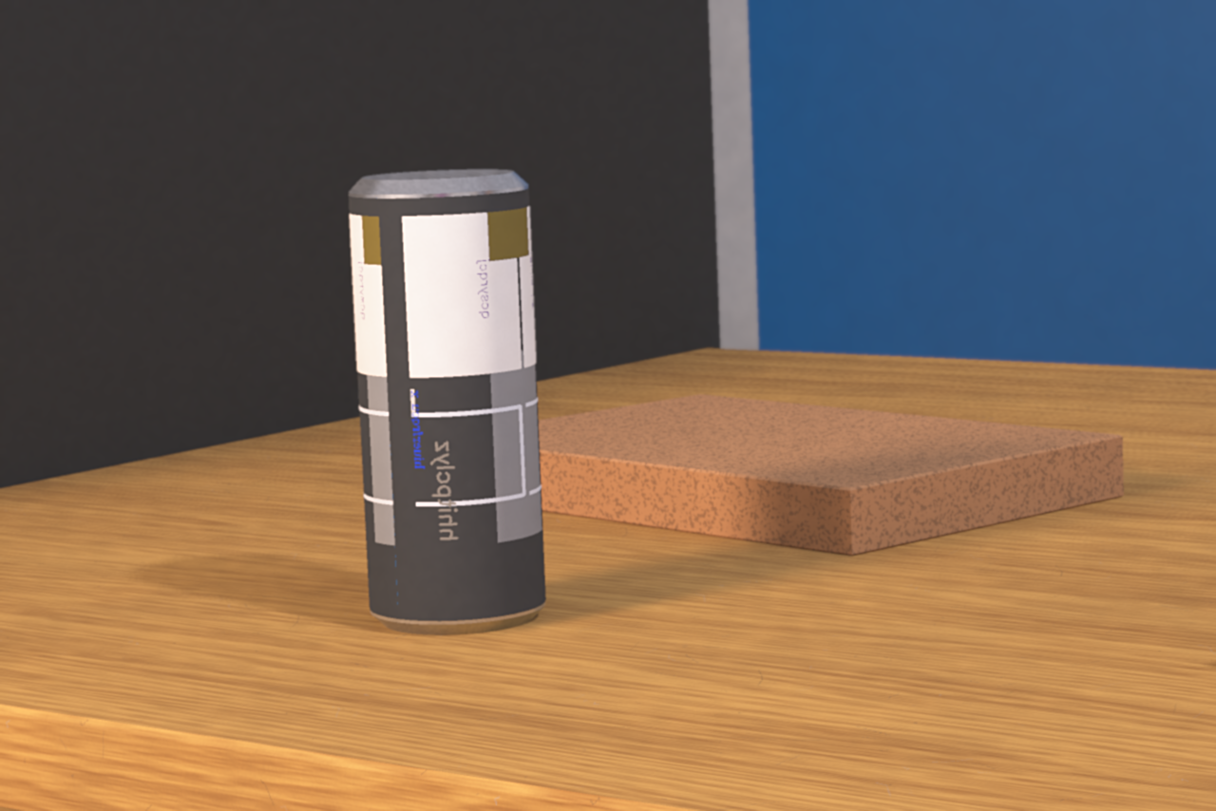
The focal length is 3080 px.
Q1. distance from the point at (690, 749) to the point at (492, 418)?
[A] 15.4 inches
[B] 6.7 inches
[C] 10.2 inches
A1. [B]

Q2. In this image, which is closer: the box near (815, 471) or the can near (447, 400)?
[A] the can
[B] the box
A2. [A]

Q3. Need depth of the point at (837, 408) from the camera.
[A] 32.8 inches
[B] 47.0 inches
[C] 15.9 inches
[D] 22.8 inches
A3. [B]

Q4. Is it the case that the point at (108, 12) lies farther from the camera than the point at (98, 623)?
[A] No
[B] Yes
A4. [B]

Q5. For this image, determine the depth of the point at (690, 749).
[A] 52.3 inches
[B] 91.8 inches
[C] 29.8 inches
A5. [C]

